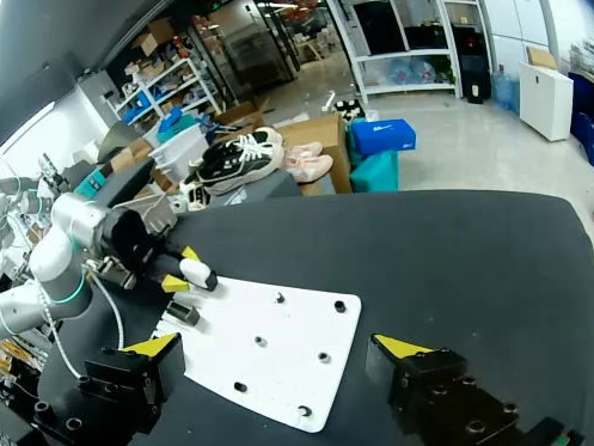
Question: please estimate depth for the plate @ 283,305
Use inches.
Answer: 11.8in

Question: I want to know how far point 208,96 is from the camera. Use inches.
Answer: 121.8in

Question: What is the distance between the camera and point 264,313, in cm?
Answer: 30.0cm

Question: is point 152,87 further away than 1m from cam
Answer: yep

